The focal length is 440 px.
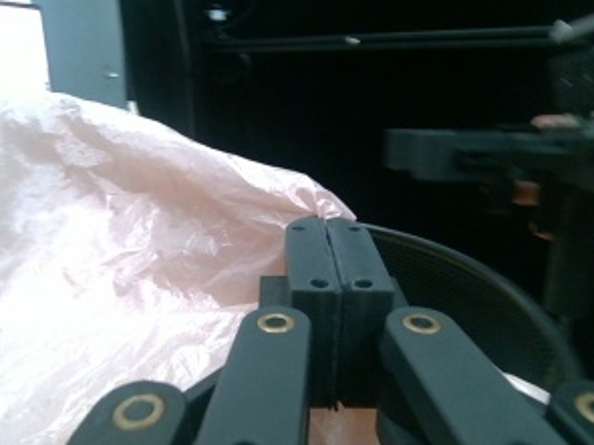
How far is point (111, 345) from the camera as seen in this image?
15.1 centimetres

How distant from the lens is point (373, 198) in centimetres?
132.7

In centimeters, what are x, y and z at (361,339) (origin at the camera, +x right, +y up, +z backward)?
(1.2, -2.2, -8.3)

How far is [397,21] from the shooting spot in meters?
1.131

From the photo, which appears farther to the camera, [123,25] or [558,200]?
[123,25]

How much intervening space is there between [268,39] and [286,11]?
3.79 inches

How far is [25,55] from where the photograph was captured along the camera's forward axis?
1.603 meters

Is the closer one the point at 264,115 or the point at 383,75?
the point at 383,75

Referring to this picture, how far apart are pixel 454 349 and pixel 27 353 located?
0.488 ft

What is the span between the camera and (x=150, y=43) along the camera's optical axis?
1.354 metres

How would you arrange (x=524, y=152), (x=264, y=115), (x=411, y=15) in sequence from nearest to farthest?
(x=524, y=152) < (x=411, y=15) < (x=264, y=115)

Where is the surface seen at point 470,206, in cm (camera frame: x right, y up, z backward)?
(44.7, 4.1, -114.8)

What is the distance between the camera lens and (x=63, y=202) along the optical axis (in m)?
0.174

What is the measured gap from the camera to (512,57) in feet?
3.270

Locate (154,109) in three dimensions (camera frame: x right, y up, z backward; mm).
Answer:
(-482, 380, -1451)

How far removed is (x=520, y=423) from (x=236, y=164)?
0.127 metres

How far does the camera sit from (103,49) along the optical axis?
378.2cm

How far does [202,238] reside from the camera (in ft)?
0.546

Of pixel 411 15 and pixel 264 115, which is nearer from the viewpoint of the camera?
pixel 411 15

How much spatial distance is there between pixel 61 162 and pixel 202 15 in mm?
1401

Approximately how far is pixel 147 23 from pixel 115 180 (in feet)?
4.436

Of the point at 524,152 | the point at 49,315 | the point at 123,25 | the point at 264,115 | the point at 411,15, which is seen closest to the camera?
the point at 49,315

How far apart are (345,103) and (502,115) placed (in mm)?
432
